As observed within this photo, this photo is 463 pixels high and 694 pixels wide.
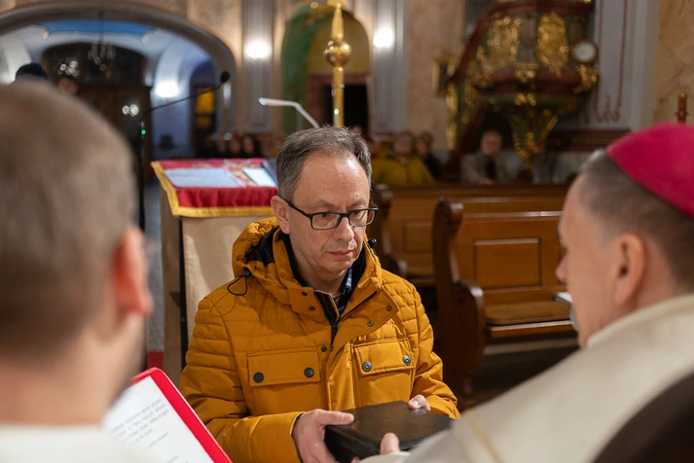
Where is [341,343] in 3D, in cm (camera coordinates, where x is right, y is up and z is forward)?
(-1, -27, 178)

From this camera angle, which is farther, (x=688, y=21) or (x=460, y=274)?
(x=688, y=21)

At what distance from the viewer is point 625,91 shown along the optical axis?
706 centimetres

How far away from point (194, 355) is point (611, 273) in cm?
122

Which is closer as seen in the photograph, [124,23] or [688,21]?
[688,21]

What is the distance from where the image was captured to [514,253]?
4590mm

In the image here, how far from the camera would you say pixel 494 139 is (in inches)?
322

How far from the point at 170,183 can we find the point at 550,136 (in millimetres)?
6428

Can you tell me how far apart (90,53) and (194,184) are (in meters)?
18.6

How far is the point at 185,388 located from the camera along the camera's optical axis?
1811 mm

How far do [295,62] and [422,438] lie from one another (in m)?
15.6

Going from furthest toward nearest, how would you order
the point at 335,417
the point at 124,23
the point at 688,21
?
the point at 124,23, the point at 688,21, the point at 335,417

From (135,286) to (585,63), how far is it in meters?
7.58

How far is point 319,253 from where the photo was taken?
1.88 metres

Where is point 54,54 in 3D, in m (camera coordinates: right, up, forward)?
(-7.88, 4.77, 19.62)

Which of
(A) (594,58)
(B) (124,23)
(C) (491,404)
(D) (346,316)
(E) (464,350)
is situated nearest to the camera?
(C) (491,404)

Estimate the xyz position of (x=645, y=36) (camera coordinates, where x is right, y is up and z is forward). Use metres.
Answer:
(2.73, 1.78, 6.67)

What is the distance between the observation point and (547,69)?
24.5 ft

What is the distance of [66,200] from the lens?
1.83ft

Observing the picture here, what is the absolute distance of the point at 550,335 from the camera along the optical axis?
4.77 m

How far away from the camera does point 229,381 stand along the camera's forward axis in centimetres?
178

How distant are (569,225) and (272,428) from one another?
911 mm

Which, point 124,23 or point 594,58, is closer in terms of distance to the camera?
point 594,58
